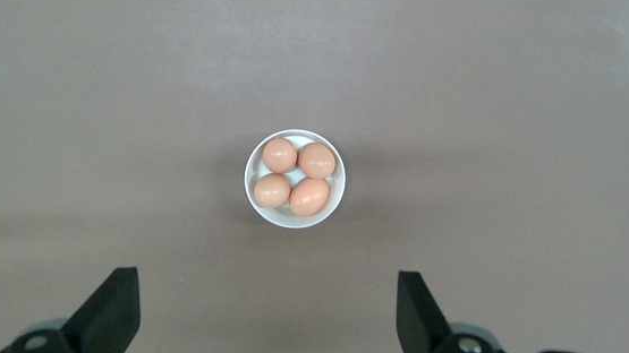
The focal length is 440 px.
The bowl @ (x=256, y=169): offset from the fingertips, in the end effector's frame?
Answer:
In the end effector's own frame, reaching the bowl @ (x=256, y=169) takes a move of 0.040 meters to the left, 0.043 meters down and 0.373 meters forward.
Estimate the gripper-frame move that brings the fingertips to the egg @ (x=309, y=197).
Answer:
Measured from the fingertips in the gripper's frame, the egg @ (x=309, y=197) lies 0.025 meters to the right, 0.072 meters down and 0.349 meters forward.
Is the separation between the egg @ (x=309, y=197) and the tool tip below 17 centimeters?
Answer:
No.
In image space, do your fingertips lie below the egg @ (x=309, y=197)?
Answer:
Yes.
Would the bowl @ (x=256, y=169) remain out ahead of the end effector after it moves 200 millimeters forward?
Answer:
Yes.
